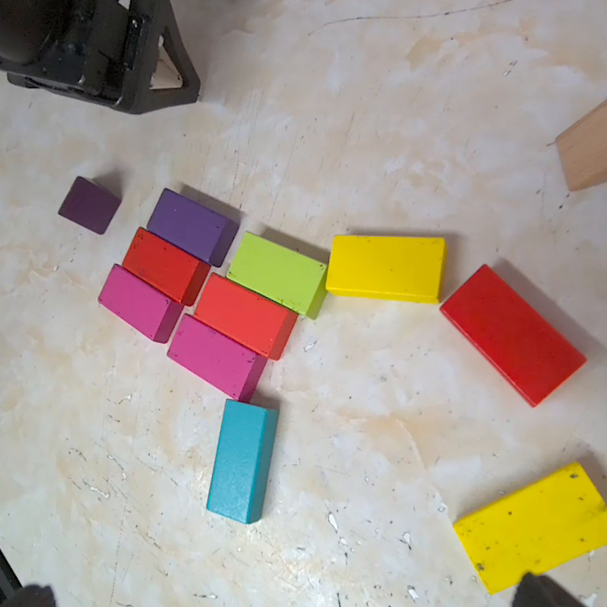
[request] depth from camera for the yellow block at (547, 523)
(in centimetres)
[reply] That's 20.6 cm.
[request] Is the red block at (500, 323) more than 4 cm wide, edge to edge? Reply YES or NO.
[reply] NO
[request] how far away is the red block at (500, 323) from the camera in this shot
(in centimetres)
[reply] About 22.6 cm from the camera.
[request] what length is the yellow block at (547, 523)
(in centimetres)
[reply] 6.0 cm or so.
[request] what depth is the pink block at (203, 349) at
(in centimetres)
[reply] Depth: 29.6 cm.
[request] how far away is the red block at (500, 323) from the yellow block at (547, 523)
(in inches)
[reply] Around 3.3 in.
